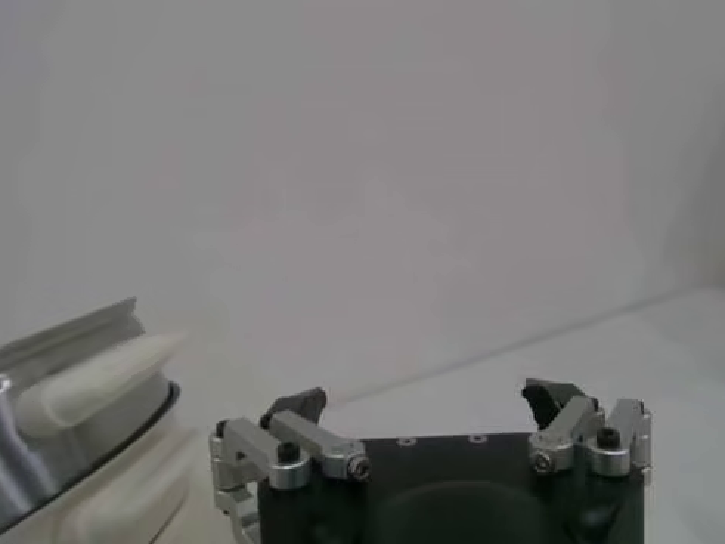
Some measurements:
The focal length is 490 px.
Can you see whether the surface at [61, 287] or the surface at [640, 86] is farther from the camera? the surface at [61, 287]
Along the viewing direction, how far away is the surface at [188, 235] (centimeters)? 61.9 centimeters
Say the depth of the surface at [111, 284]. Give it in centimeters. 64.8 centimeters
